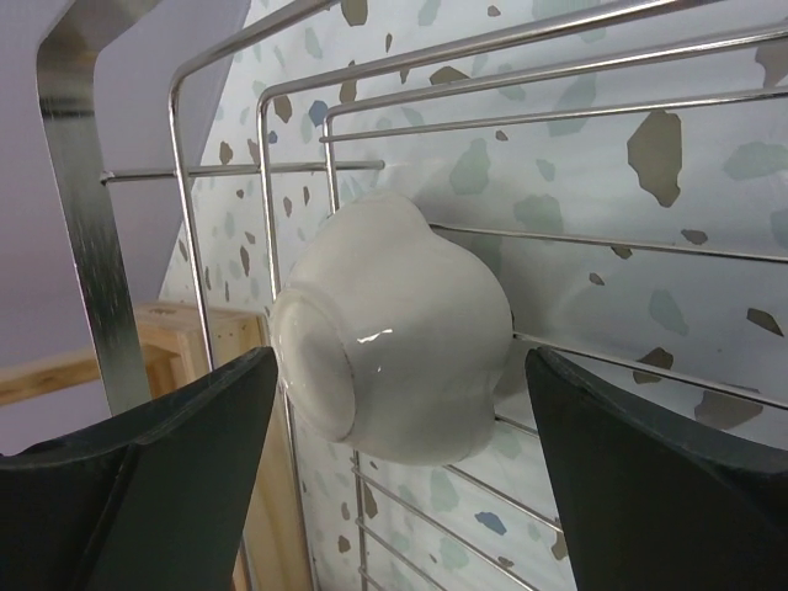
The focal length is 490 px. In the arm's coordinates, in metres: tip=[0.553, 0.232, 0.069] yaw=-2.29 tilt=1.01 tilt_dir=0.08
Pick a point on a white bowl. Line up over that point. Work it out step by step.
White bowl: pixel (392, 319)
Where the gripper would land: (399, 361)
Gap right in the picture ≈ 0.008 m
Gap up in the picture ≈ 0.016 m
Picture right, in the arm's axes = (cos(yaw), sin(yaw)) = (cos(-2.29), sin(-2.29)) = (-0.659, -0.752)
Picture up, in the arm's axes = (-sin(yaw), cos(yaw)) = (0.752, -0.659)
Move = gap right × picture right + gap up × picture up = 0.008 × (-0.659, -0.752) + 0.016 × (0.752, -0.659) = (0.007, -0.017) m
New position = tip + move = (0.553, 0.232) + (0.007, -0.017) = (0.560, 0.215) m
Length of the move = √(0.007² + (-0.017)²) = 0.018 m
Lined up to begin with (within 0.02 m)? 0.018 < 0.02, so yes
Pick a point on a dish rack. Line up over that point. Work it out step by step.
Dish rack: pixel (89, 214)
Where the gripper would land: (399, 361)
Gap right in the picture ≈ -0.073 m
Gap up in the picture ≈ 0.044 m
Picture right, in the arm's axes = (cos(yaw), sin(yaw)) = (cos(-2.29), sin(-2.29)) = (-0.659, -0.752)
Picture up, in the arm's axes = (-sin(yaw), cos(yaw)) = (0.752, -0.659)
Move = gap right × picture right + gap up × picture up = -0.073 × (-0.659, -0.752) + 0.044 × (0.752, -0.659) = (0.081, 0.026) m
New position = tip + move = (0.553, 0.232) + (0.081, 0.026) = (0.634, 0.258) m
Length of the move = √(0.081² + 0.026²) = 0.085 m
Lined up to begin with (within 0.02 m)? 0.085 ≥ 0.02, so no
